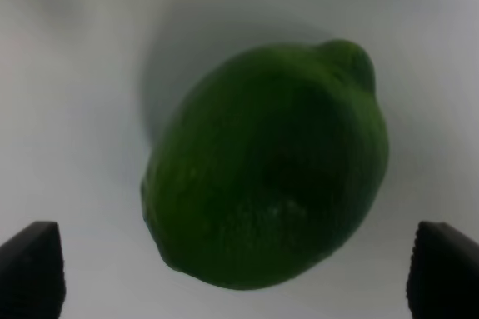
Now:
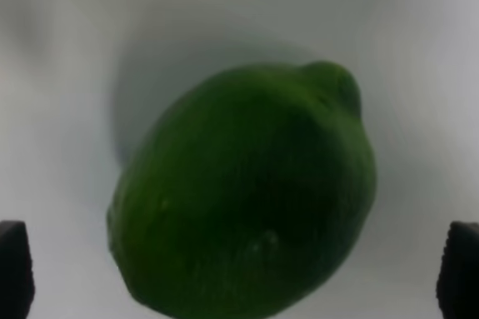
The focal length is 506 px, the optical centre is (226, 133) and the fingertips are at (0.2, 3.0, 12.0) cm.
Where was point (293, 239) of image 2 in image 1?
[307, 205]
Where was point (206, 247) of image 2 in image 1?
[229, 211]
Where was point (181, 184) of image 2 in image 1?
[206, 152]
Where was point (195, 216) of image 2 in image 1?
[219, 182]
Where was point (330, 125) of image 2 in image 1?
[344, 98]
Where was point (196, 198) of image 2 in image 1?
[220, 166]
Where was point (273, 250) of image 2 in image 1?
[291, 213]
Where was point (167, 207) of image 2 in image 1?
[195, 176]
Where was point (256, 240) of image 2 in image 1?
[275, 205]
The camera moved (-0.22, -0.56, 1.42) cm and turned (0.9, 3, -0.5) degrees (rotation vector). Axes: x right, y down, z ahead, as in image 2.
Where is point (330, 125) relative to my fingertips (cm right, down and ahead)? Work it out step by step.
Match in image 1: (344, 98)
Lens distortion: small
With the camera's turn undone = (344, 98) rotated by (-0.9, -3, 0.5) degrees = (317, 107)
Disparity in y = 107 - 125 = -18 px
Pixels from centre = 107 - 133 = -26 px
Depth = (focal length * move down - pixels from centre * move ahead) / disparity = (506 * (-0.56) - (-26) * 1.42) / (-18) = (-283.36 - (-36.92)) / (-18) = -246.44 / (-18) = 13.7 cm
Right of the camera = (x - centre x) * depth / focal length = (330 - 226) * 13.7 / 506 = 2.8 cm
Down from the camera = (y - centre y) * depth / focal length = (125 - 133) * 13.7 / 506 = -0.2 cm
From the fingertips = (right, down, depth) - fingertips = (2.8, -0.2, 13.7) - (0.2, 3.0, 12.0) = (2.6, -3.2, 1.7) cm
Between the fingers? no
